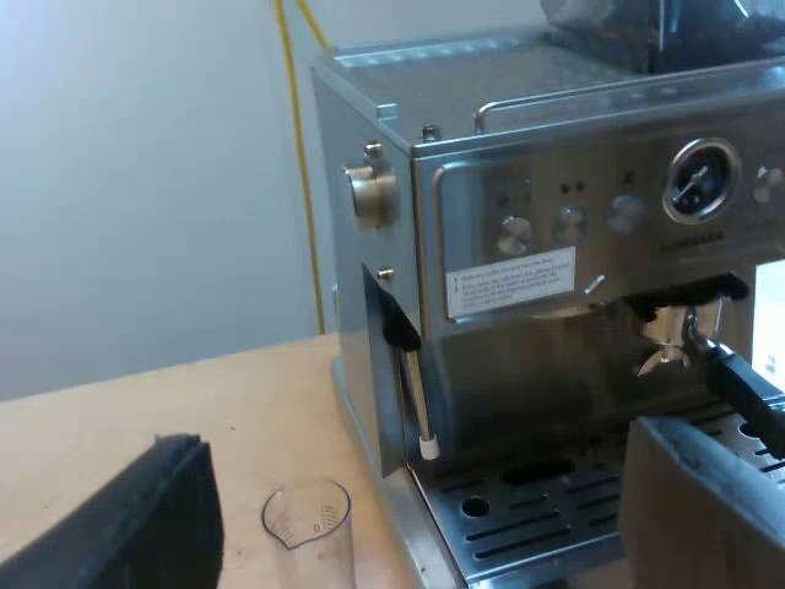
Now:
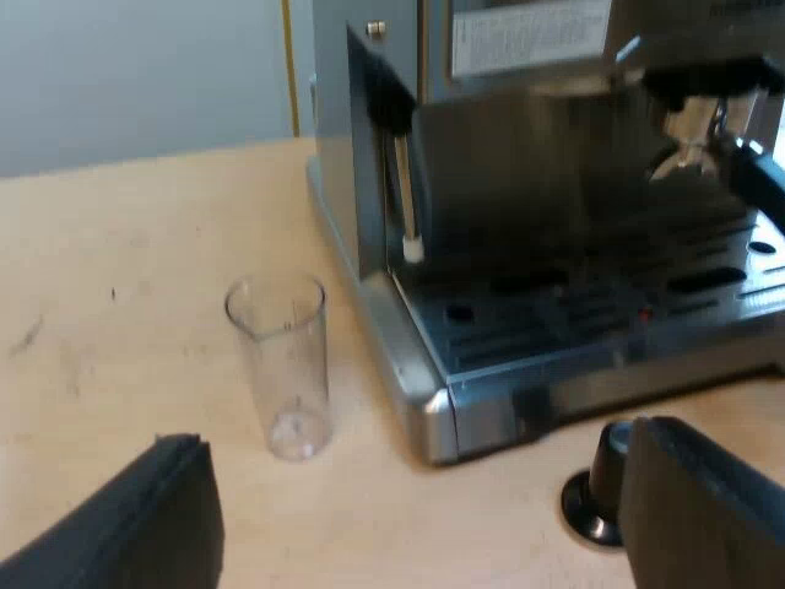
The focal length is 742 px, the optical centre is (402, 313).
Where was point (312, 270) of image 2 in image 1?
[338, 465]
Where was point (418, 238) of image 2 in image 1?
[433, 438]
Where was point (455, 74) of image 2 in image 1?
[452, 315]
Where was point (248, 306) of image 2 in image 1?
[281, 514]
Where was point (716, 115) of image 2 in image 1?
[688, 319]
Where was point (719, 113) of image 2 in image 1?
[690, 317]
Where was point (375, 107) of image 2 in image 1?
[389, 328]
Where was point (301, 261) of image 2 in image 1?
[327, 457]
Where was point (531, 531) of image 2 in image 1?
out of view
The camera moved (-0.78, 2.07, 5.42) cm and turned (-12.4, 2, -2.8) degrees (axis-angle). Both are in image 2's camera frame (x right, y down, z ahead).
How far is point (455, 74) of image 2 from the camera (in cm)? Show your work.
Same point in image 1: (452, 315)
Lens distortion: small
With the camera's turn undone = (452, 315) rotated by (12.4, -2, 2.8) degrees = (431, 154)
Parallax in y = 154 − 74 = 80 px
Pixels from centre = 154 − 313 = -159 px
Depth = (focal length × move down − pixels from centre × move ahead) ÷ parallax = (742 × 2.07 − (-159) × 5.42) ÷ 80 = (1535.94 − (-861.78)) ÷ 80 = 2397.72 ÷ 80 = 30.0 cm
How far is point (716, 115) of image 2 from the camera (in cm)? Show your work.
Same point in image 1: (688, 319)
Lens distortion: small
With the camera's turn undone = (688, 319) rotated by (12.4, -2, 2.8) degrees = (667, 171)
Parallax in y = 171 − 115 = 56 px
Pixels from centre = 171 − 313 = -142 px
Depth = (focal length × move down − pixels from centre × move ahead) ÷ parallax = (742 × 2.07 − (-142) × 5.42) ÷ 56 = (1535.94 − (-769.64)) ÷ 56 = 2305.58 ÷ 56 = 41.2 cm
